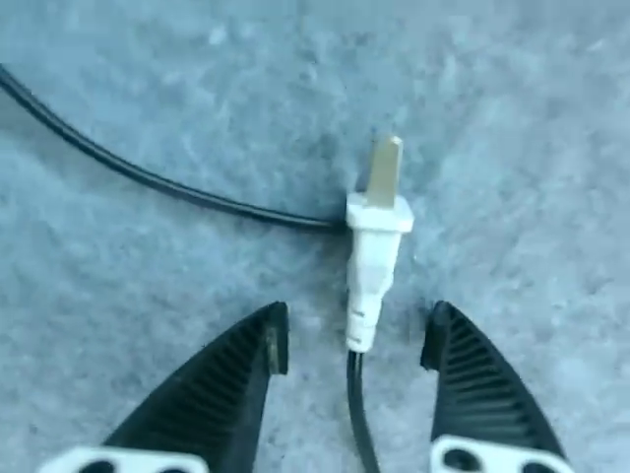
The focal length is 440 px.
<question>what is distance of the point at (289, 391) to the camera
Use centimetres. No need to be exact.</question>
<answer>13 centimetres.</answer>
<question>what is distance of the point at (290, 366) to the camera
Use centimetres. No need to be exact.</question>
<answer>13 centimetres.</answer>
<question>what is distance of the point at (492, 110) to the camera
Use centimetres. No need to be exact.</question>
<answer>12 centimetres.</answer>
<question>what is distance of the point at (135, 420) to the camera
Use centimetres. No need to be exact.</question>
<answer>8 centimetres.</answer>
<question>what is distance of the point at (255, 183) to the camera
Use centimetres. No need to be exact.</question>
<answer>12 centimetres.</answer>
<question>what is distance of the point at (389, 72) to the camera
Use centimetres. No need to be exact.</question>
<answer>11 centimetres.</answer>
